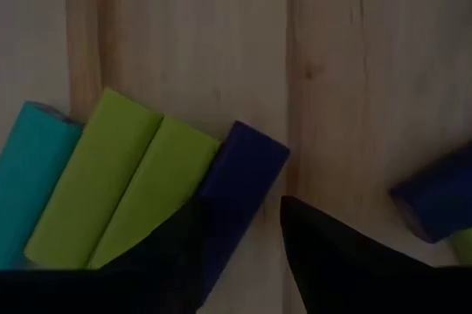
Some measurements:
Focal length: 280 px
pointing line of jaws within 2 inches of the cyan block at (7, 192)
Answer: No
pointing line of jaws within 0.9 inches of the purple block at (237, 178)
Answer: Yes
